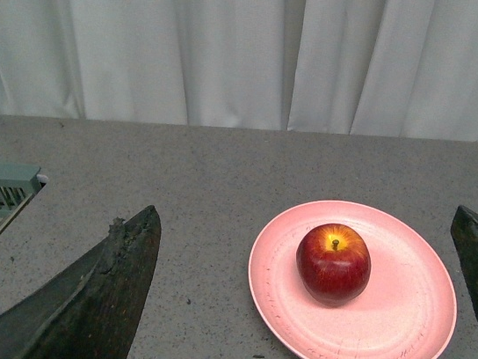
Where would you grab the apple, its right or left side, to pull it in toward the middle of the image?

left

Pushing the apple from its left side in the image, would it travel toward the middle or the edge of the photo?

the edge

Is the plate @ (402, 317) farther from the left or right edge of the photo?

left

